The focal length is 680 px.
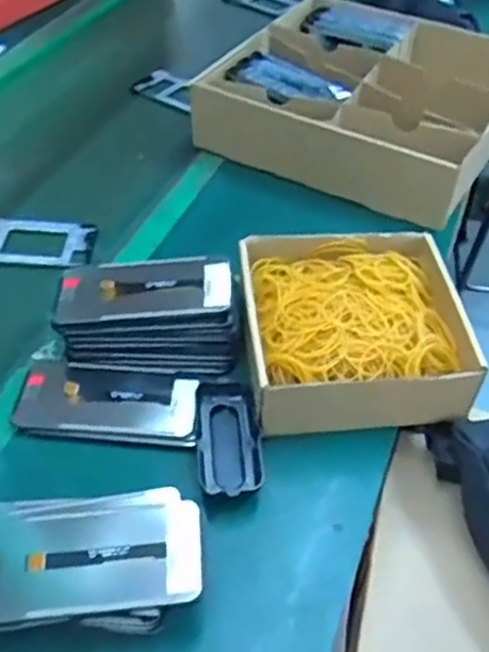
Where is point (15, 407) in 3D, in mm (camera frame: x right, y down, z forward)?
(-202, 72, 608)

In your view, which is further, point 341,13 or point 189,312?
point 341,13

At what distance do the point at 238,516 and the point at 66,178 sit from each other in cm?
63.1

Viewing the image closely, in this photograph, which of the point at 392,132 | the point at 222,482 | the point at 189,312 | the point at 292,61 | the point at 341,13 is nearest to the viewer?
the point at 222,482

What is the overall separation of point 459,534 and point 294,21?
77.5 cm

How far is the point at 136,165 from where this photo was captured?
972mm

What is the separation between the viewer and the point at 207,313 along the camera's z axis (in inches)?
23.93

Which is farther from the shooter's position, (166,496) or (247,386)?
(247,386)

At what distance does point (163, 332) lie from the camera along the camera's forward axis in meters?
0.625

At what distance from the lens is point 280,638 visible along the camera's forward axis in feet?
1.575

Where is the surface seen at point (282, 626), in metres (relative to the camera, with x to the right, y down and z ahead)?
(0.028, 0.217, 0.484)

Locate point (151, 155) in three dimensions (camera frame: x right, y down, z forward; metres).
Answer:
(-0.129, -0.239, 0.972)

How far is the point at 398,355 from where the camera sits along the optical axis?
584 mm

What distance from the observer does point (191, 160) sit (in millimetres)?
945

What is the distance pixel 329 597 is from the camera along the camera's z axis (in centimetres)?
49.5

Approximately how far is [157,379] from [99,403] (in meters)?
0.056

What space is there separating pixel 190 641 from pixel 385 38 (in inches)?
34.00

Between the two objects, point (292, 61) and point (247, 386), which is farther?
point (292, 61)

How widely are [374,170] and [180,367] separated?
14.21 inches

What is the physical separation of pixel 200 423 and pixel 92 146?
0.584 metres

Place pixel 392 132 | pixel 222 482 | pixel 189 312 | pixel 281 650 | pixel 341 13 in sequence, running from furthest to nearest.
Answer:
pixel 341 13 > pixel 392 132 > pixel 189 312 > pixel 222 482 > pixel 281 650

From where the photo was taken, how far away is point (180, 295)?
0.617 metres

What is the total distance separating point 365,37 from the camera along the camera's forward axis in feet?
3.358
